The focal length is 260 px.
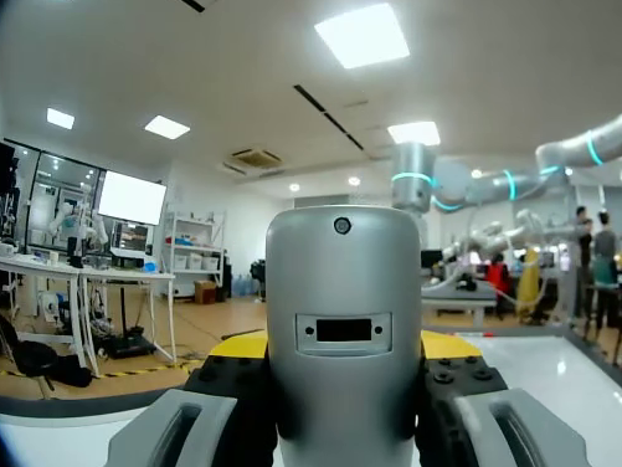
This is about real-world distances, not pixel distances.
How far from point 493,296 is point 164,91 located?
371.3 centimetres

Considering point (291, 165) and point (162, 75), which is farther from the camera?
point (291, 165)

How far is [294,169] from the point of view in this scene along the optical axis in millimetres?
4878

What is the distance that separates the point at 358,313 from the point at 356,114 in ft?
10.496

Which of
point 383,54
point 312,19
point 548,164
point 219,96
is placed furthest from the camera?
point 219,96

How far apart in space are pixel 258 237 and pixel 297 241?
5.791 meters

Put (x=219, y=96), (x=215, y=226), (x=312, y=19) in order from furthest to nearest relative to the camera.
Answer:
(x=215, y=226), (x=219, y=96), (x=312, y=19)

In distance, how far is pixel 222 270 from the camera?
497.0 cm

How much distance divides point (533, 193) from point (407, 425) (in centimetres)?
78.7

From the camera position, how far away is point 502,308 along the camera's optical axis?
3385mm

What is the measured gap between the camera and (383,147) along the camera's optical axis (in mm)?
3655

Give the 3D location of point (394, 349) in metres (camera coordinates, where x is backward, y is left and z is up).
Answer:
(-0.069, -0.023, -0.035)

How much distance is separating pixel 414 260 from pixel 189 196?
17.274 ft

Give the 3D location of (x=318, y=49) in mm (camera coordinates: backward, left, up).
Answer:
(-1865, -7, 1579)

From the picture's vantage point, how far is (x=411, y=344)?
0.237ft

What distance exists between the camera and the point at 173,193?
4.470 meters

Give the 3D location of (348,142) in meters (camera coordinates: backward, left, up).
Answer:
(-3.636, -0.520, 1.326)

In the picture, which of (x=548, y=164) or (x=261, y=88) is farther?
(x=261, y=88)

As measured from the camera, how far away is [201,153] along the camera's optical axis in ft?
13.760

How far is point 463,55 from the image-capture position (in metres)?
1.585

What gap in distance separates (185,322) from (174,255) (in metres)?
1.643

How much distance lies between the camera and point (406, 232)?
0.258ft
